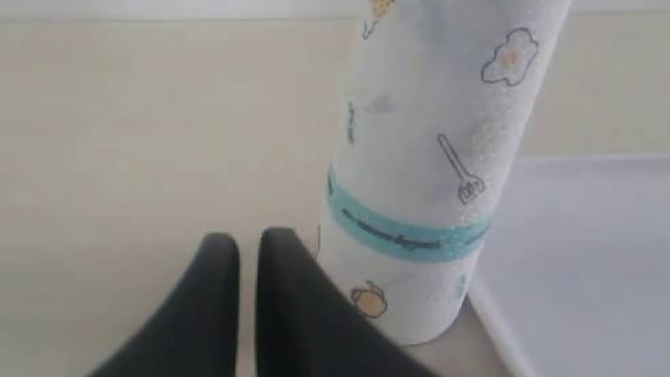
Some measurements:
1. If I wanted my jaws lined up with the roll, how far would I slide sideways?
I'd say 7.7 cm right.
